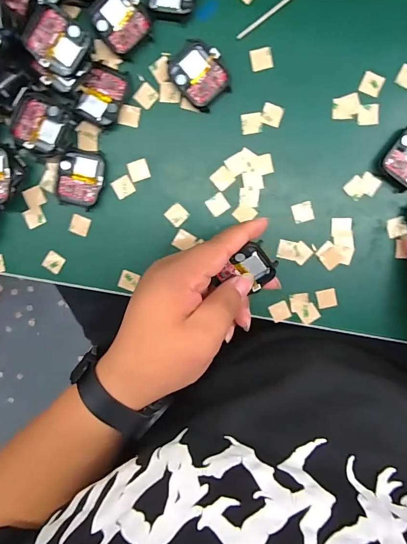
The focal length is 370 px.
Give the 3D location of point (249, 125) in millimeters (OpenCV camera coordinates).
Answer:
(36, -117, 302)

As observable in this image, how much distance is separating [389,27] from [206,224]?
7.96 inches

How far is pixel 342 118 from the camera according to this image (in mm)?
304

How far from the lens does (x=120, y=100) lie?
28.9cm

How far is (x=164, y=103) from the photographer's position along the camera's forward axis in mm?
299

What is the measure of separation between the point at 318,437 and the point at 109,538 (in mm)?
152

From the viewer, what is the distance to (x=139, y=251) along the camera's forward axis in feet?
1.04

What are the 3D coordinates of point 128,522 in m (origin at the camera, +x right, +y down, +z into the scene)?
(-0.042, 0.139, 0.204)

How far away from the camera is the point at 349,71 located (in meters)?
0.30

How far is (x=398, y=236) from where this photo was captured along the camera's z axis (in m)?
0.32

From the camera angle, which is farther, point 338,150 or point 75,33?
point 338,150

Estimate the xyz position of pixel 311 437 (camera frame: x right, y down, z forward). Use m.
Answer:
(0.076, 0.118, 0.270)

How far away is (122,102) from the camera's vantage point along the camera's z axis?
291 mm

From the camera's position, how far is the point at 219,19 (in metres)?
0.29

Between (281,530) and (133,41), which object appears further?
(133,41)

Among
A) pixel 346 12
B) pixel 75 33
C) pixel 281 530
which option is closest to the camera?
pixel 281 530

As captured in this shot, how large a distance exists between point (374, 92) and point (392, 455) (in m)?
0.27

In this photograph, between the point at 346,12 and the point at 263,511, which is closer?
the point at 263,511

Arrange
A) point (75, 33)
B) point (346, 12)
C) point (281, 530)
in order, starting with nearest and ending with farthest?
point (281, 530)
point (75, 33)
point (346, 12)

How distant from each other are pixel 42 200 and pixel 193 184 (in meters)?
0.13

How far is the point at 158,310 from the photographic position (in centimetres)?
24.1

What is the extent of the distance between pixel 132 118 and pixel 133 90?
0.83 inches

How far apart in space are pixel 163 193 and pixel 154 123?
56 mm
